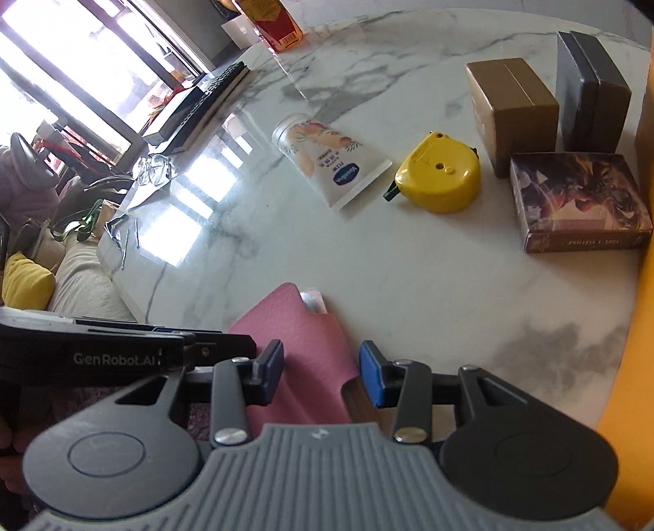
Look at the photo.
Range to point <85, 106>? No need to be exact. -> 1.47 metres.
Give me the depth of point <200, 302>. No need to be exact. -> 0.25 metres.
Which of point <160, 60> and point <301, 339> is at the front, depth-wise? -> Point <301, 339>.
